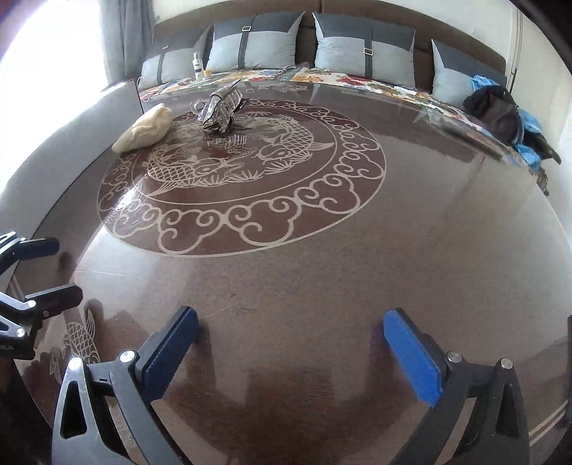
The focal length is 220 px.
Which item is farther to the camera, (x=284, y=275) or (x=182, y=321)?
(x=284, y=275)

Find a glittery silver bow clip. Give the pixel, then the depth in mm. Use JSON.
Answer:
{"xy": [220, 106], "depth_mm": 215}

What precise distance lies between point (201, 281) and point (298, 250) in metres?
0.06

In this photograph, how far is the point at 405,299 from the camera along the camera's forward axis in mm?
118

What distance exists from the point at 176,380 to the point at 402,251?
0.531ft

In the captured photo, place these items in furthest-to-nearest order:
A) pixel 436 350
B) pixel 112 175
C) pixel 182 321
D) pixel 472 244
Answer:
pixel 112 175, pixel 472 244, pixel 182 321, pixel 436 350

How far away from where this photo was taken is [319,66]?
86.9 cm

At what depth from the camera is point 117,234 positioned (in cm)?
14.8

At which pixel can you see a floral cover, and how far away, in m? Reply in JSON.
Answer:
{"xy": [340, 77], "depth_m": 0.789}

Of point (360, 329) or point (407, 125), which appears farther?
point (407, 125)

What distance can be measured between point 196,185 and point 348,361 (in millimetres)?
179

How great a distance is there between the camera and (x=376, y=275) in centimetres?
12.8

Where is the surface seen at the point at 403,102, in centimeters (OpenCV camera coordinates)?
(26.4, -33.2, 38.2)

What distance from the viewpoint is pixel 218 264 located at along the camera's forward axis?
13.3 cm

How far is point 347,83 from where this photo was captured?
700mm

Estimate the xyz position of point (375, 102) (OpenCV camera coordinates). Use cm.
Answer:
(17.1, -28.5, 34.8)

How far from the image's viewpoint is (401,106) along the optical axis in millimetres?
359

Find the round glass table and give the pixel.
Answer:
(321, 279)

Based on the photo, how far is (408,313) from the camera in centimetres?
11.2

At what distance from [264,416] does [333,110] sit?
371mm

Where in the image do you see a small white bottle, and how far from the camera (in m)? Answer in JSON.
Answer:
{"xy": [197, 66], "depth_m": 0.774}

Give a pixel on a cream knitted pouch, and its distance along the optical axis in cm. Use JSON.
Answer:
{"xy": [146, 129], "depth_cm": 21.0}
